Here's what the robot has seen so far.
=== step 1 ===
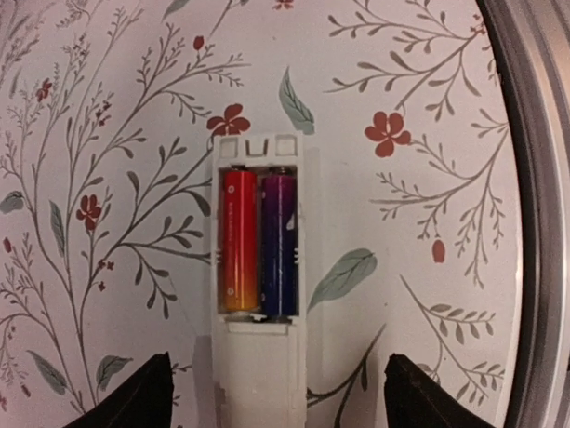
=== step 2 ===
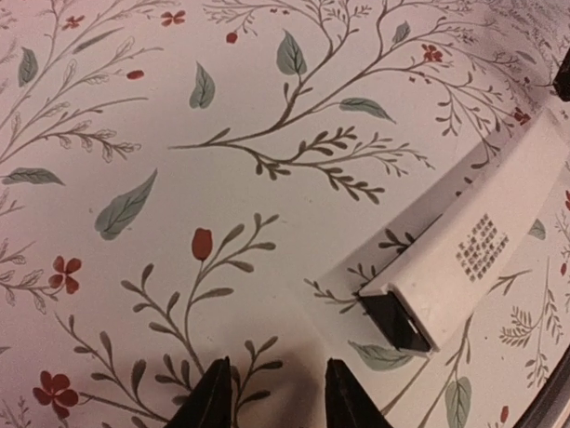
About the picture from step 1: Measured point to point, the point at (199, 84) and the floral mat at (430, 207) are 4.2 inches apart.
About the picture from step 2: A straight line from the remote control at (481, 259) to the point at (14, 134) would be 7.8 inches long.
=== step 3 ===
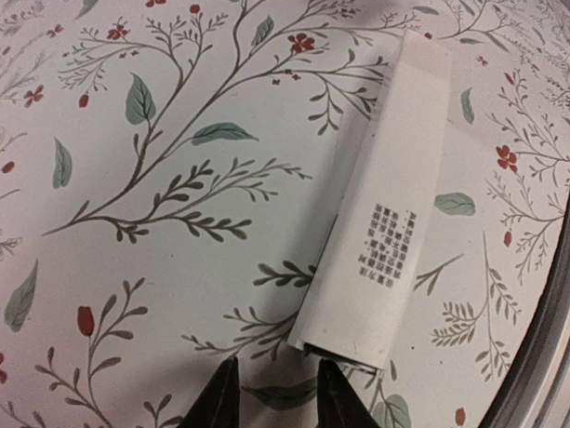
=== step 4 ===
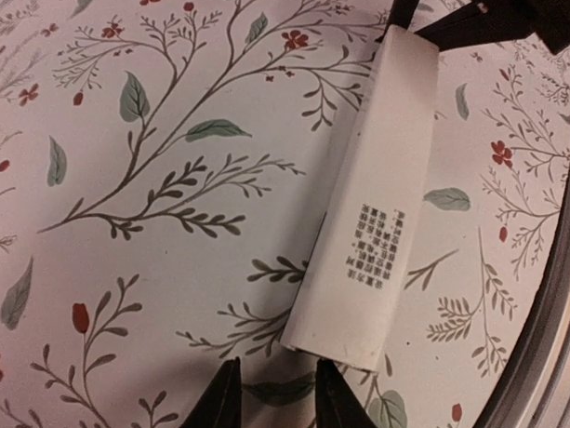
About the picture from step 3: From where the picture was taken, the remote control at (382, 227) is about 3.7 inches away.
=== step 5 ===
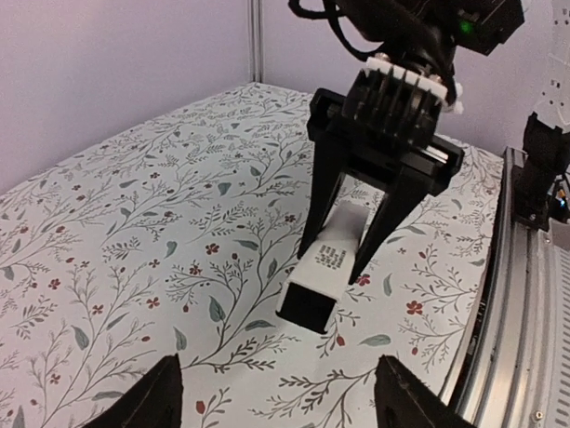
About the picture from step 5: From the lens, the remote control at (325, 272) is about 6.6 inches away.
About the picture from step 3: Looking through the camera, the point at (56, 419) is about 3.2 inches away.
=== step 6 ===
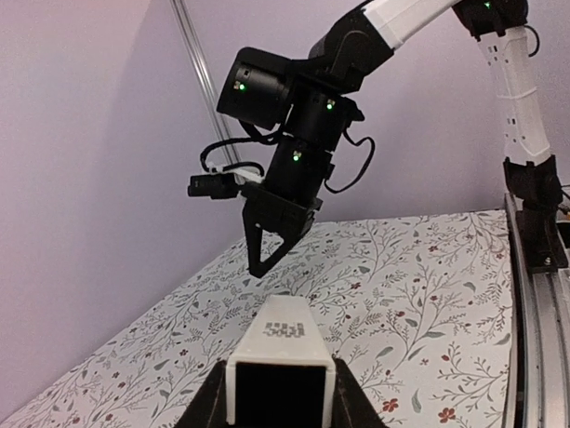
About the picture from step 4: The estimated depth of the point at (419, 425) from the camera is 4.0 inches.
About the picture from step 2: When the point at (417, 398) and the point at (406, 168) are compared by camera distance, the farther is the point at (406, 168).
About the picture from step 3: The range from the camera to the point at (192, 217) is 4.5 inches.
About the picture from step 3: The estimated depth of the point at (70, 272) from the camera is 4.0 inches.
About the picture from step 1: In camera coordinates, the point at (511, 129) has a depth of 4.5 inches.
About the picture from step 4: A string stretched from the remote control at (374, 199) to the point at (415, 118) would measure 1.6 inches.
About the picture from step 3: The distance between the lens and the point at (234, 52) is 5.6 inches.
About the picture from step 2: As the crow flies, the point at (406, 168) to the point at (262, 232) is 2.7 inches.
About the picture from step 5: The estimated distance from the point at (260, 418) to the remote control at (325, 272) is 5.4 inches.
